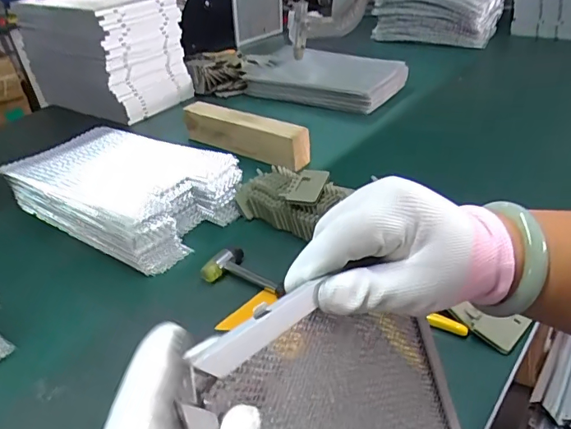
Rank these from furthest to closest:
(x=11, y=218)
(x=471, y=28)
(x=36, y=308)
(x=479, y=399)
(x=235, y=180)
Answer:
1. (x=471, y=28)
2. (x=11, y=218)
3. (x=235, y=180)
4. (x=36, y=308)
5. (x=479, y=399)

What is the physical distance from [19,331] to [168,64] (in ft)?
2.32

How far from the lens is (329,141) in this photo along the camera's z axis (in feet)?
3.72

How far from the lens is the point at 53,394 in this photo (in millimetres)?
486

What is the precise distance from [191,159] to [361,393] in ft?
1.72

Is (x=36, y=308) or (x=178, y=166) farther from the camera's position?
(x=178, y=166)

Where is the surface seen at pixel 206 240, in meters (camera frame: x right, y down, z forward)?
(-0.113, 0.037, 0.685)

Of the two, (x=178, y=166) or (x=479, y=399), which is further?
(x=178, y=166)

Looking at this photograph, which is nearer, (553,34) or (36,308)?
(36,308)

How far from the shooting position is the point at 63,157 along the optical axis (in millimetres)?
810

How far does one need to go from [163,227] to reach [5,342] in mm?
221

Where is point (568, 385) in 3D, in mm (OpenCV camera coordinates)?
(344, 208, 564)

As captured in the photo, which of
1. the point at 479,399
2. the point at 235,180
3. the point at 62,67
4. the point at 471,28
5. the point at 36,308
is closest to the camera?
the point at 479,399

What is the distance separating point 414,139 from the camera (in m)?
1.31

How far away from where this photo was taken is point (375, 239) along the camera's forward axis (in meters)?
0.24

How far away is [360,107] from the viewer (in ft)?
3.31

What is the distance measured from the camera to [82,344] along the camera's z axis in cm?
52.8

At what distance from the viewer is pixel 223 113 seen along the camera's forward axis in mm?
903

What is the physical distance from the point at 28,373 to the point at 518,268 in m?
0.49

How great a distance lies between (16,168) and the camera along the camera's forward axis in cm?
77.2

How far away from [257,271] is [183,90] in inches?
25.50

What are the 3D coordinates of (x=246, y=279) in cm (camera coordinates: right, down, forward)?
(-4.9, 8.0, 58.9)

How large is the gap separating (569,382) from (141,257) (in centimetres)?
55.1
